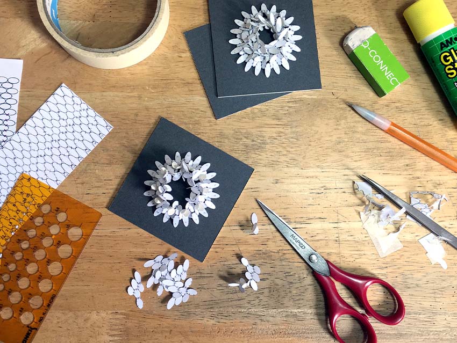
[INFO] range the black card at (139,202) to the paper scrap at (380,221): 0.221 metres.
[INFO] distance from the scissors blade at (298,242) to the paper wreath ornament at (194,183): 0.107 metres.
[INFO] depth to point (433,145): 0.540 metres.
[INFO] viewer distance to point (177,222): 0.524 metres.
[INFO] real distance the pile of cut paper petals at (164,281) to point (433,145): 0.274 metres.
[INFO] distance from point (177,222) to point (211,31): 0.180 metres.
